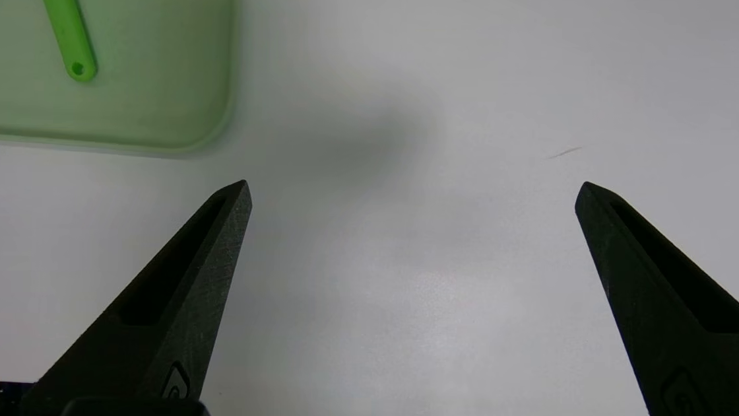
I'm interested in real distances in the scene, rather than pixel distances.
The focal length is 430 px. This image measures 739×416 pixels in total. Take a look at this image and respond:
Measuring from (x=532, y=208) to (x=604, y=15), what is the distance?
0.123m

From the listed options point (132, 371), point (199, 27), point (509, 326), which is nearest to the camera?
point (132, 371)

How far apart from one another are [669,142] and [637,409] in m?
0.173

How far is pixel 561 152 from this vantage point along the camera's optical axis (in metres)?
0.259

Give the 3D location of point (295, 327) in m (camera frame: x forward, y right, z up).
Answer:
(0.260, -0.045, -0.073)

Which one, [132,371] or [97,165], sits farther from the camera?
[97,165]

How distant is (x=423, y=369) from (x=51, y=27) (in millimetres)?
293

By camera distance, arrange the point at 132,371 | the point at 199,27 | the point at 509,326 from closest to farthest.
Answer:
the point at 132,371
the point at 199,27
the point at 509,326

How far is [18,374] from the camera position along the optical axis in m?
0.256

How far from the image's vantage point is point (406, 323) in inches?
10.35

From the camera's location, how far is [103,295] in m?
0.254

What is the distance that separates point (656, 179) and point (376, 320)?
0.195 meters

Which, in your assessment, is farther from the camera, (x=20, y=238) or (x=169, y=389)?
(x=20, y=238)

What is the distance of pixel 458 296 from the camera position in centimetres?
26.3

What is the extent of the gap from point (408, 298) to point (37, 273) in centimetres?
22.0

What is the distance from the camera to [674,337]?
0.072 meters

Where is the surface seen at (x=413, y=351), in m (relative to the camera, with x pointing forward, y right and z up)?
(0.264, 0.027, -0.089)

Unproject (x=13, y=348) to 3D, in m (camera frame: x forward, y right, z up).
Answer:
(0.254, -0.212, -0.084)

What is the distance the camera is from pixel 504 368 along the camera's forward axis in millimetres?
267

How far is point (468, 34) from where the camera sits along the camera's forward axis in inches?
9.91

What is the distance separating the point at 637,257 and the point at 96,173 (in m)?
0.270

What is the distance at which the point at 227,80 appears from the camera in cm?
24.6

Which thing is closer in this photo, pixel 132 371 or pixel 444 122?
pixel 132 371
